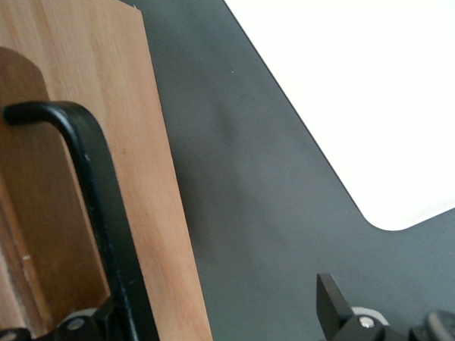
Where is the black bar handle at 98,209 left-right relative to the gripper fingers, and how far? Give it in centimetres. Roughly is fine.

My estimate is 4cm left.

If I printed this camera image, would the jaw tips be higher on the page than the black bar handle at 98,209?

No.

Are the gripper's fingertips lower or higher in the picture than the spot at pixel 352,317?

In the picture, the gripper's fingertips appear higher than the spot at pixel 352,317.

